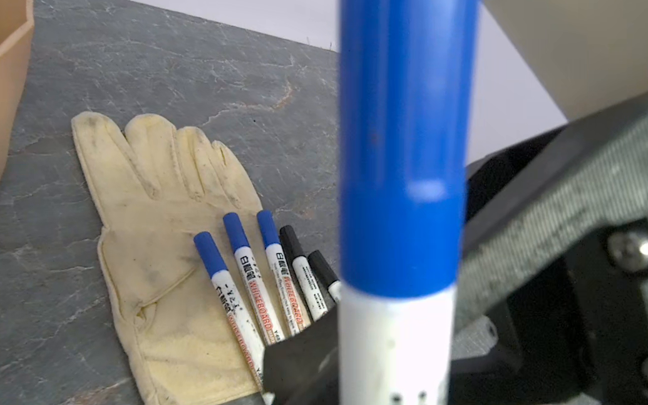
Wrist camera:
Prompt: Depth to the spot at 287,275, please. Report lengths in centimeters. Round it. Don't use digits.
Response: thirty-five centimetres

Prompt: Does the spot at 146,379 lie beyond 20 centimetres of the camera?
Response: yes

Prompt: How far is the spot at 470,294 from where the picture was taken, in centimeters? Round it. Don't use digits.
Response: seven centimetres

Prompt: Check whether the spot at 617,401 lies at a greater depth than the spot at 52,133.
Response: no

